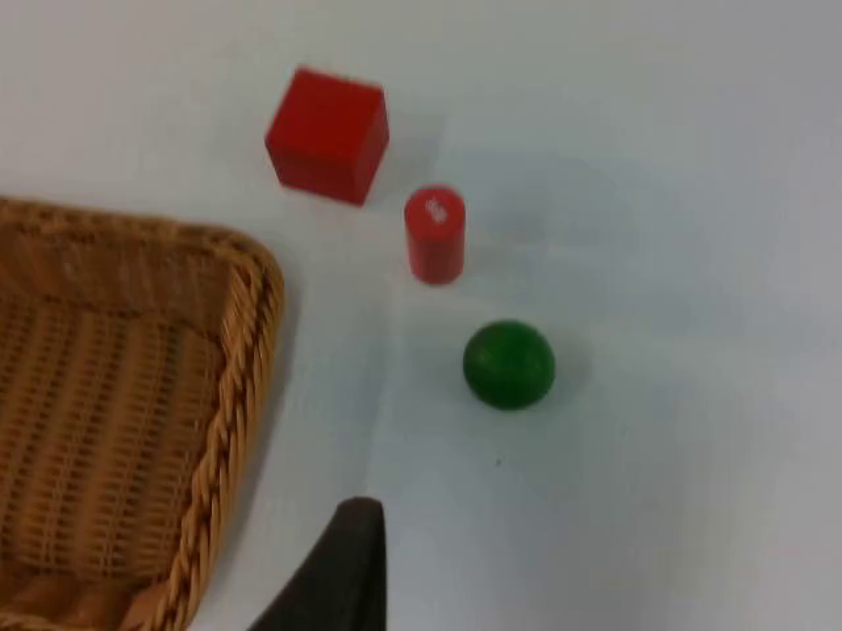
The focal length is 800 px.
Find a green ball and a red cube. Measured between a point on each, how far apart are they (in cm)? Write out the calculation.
Green ball: pixel (509, 363), depth ≈ 36.8 cm
Red cube: pixel (329, 136), depth ≈ 40.6 cm
Difference across the image ≈ 14.3 cm
Depth difference = 40.6 - 36.8 = 3.8 cm
Total distance = sqrt(difference across the image^2 + depth difference^2) = sqrt(14.3^2 + 3.8^2) = 14.8 cm
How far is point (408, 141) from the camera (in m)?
0.459
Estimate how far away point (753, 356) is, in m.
0.403
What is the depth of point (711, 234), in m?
0.430
